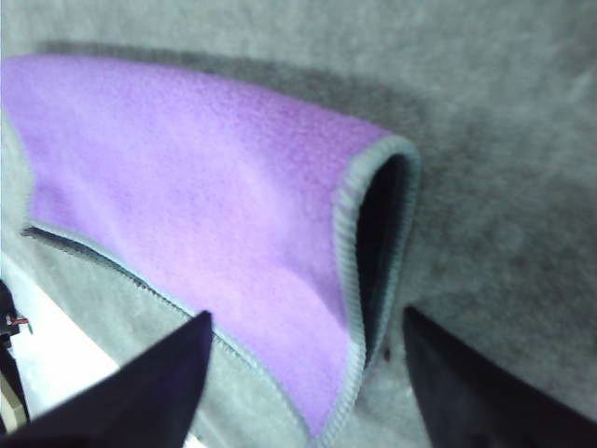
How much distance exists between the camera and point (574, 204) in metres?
0.088

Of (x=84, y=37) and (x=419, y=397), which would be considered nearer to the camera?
(x=419, y=397)

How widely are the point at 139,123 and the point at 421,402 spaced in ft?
0.455

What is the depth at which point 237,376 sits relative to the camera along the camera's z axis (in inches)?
7.68

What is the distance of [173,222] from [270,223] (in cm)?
6.3

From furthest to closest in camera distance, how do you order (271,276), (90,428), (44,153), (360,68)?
1. (44,153)
2. (271,276)
3. (360,68)
4. (90,428)

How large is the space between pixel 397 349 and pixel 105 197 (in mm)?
164

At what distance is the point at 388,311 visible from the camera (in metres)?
0.124

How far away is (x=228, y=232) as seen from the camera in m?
0.158

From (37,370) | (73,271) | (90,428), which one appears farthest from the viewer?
(37,370)

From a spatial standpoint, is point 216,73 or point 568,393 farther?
point 216,73

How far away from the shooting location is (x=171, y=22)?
158 millimetres

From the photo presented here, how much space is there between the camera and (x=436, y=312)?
0.383 ft

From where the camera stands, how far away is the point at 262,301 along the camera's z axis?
6.12 inches

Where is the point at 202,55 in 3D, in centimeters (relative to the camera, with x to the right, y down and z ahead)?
(-3.7, -6.0, 15.2)

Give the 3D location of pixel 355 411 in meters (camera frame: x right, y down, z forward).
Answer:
(0.017, 0.066, 0.149)

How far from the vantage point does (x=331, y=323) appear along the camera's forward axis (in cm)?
12.6

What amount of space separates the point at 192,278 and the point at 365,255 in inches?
3.61

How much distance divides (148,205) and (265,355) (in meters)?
0.085

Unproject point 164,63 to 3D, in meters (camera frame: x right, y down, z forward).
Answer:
(-0.056, -0.063, 0.168)

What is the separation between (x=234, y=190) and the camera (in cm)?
14.6

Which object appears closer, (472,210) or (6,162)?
(472,210)

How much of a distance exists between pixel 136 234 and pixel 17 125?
107 mm
